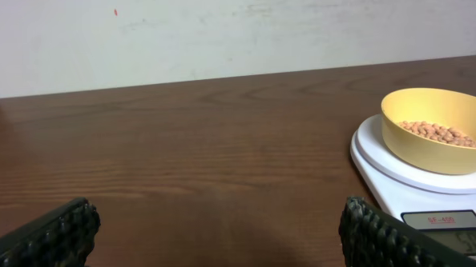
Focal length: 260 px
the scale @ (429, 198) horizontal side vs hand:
right
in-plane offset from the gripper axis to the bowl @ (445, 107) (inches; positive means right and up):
(10, -2)
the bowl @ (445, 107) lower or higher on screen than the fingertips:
higher
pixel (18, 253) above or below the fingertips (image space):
below
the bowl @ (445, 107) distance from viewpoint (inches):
12
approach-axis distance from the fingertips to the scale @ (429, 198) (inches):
5
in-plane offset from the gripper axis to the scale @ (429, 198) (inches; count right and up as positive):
(8, -4)
